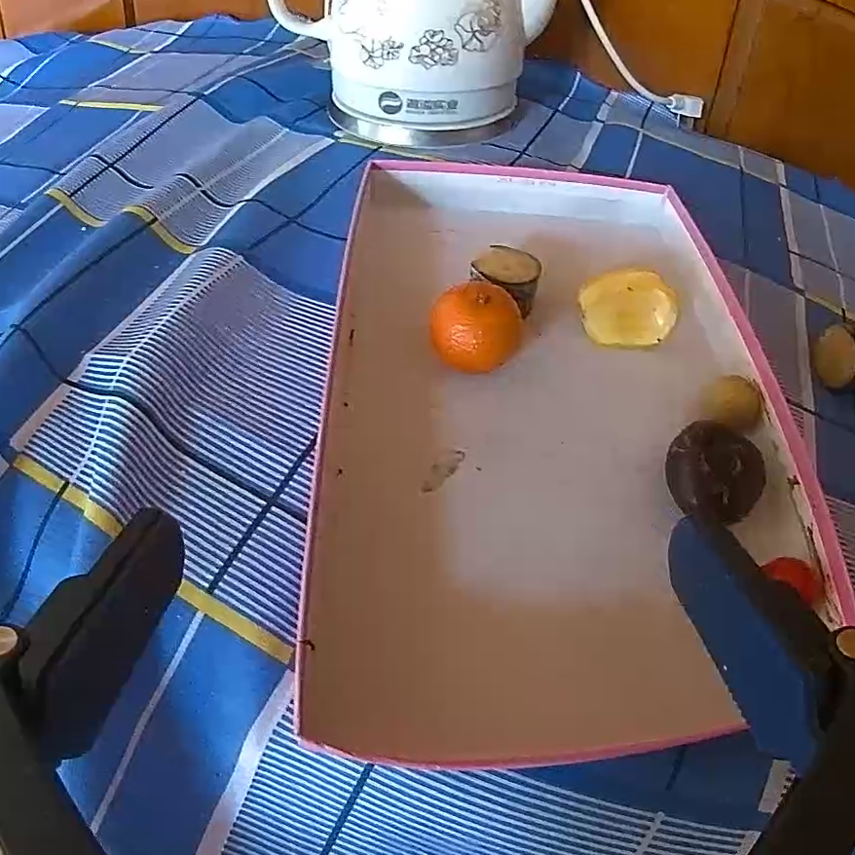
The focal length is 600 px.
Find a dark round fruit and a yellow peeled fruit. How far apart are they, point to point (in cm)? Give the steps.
Dark round fruit: at (713, 466), depth ≈ 20.3 cm
Yellow peeled fruit: at (626, 308), depth ≈ 27.6 cm
Difference across the image ≈ 6.4 cm
Depth difference = 27.6 - 20.3 = 7.3 cm
Straight-line distance = √(difference across the image² + depth difference²) = √(6.4² + 7.3²) = 9.7 cm
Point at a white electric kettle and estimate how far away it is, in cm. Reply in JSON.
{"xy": [431, 18], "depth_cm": 36.3}
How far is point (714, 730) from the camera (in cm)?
13.3
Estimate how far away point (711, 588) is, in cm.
8.9
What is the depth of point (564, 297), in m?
0.306
